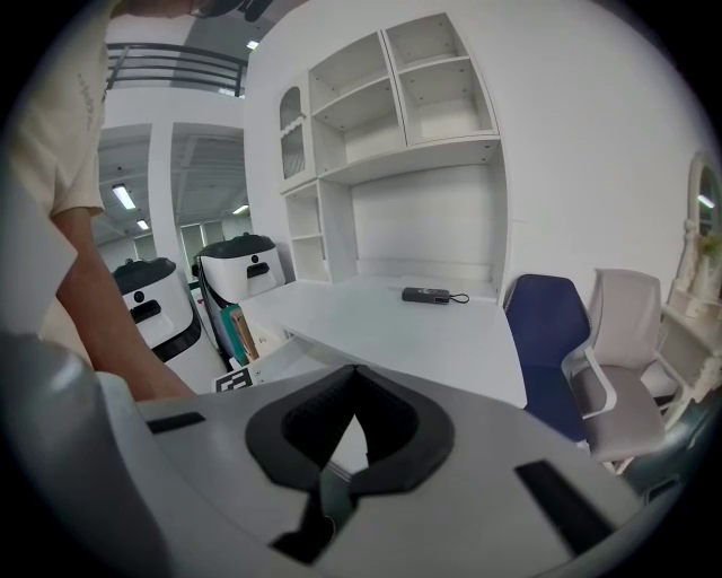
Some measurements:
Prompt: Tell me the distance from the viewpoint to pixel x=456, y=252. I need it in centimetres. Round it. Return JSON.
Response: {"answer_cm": 69}

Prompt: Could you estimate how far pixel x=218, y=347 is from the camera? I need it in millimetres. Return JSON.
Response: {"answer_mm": 1209}

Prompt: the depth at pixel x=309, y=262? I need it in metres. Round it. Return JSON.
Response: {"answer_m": 1.04}

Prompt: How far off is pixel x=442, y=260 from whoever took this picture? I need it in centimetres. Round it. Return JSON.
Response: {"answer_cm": 74}

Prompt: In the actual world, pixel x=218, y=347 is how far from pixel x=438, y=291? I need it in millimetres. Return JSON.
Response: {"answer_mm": 1726}

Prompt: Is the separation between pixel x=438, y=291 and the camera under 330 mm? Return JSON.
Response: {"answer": false}

